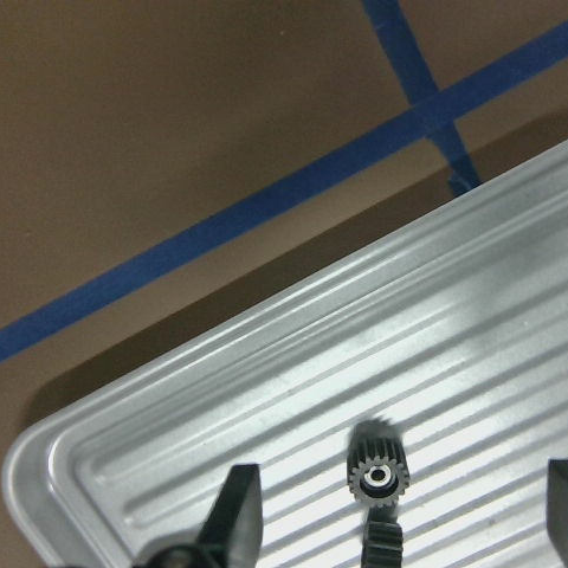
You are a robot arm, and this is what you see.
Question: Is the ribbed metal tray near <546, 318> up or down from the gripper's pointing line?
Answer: Up.

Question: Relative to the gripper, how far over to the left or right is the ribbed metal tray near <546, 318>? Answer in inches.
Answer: 2.0 in right.

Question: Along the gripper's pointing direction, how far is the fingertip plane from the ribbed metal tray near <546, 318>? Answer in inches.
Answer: 1.4 in.

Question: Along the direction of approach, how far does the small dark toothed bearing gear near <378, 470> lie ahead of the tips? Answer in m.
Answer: 0.033 m.

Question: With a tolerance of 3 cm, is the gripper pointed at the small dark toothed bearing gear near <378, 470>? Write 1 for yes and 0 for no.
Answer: 1

